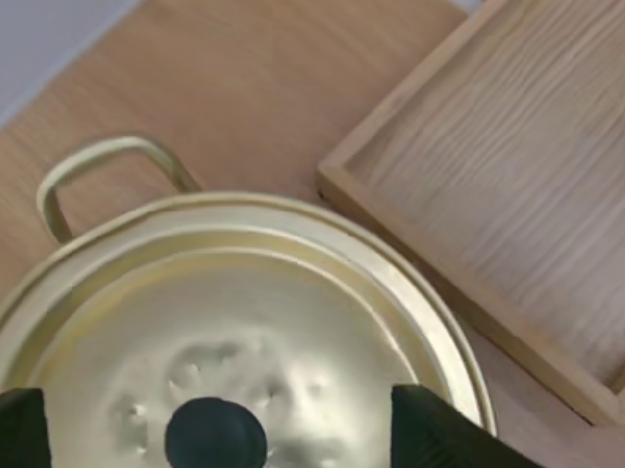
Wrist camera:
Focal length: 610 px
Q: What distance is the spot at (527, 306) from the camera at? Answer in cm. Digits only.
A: 26.4
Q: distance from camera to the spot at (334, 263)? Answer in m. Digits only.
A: 0.209
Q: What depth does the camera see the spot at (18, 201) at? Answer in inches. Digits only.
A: 11.7
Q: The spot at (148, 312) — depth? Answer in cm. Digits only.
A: 20.2
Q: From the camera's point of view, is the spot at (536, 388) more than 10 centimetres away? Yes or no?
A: yes
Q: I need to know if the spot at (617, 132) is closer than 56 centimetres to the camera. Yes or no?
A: yes
